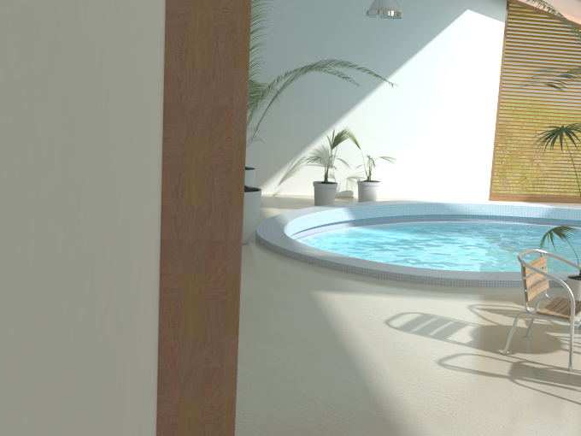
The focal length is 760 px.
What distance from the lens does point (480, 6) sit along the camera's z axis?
1330 cm

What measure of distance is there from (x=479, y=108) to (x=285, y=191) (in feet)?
12.7

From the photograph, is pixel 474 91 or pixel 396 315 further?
pixel 474 91

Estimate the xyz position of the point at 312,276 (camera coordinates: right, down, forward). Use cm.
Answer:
(22, 59, 758)

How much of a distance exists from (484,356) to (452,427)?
1.32m

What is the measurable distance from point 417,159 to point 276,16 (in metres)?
3.53

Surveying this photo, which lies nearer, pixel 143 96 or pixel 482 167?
pixel 143 96

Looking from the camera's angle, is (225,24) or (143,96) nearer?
(143,96)

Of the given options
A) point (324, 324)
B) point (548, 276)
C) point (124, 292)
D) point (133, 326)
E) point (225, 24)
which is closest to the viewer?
point (124, 292)

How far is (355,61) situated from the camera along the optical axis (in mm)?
13163

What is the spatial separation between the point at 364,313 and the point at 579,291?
1.93 meters

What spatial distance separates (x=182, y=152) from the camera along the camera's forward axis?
9.20ft

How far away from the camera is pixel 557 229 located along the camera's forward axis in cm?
659

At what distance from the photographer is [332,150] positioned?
527 inches

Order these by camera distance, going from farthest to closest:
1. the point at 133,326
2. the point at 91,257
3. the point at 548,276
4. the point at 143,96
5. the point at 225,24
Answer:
1. the point at 548,276
2. the point at 225,24
3. the point at 143,96
4. the point at 133,326
5. the point at 91,257

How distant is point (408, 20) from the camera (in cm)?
1317

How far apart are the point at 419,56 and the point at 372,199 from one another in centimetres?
270

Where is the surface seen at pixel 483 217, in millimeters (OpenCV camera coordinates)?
(3423, -8, 13260)

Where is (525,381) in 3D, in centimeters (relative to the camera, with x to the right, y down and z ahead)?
(156, 109, 493)

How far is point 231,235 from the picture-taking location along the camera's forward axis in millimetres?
2880

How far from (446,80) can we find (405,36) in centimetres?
109

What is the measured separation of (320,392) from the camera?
15.2ft

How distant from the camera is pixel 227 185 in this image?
2.85 meters
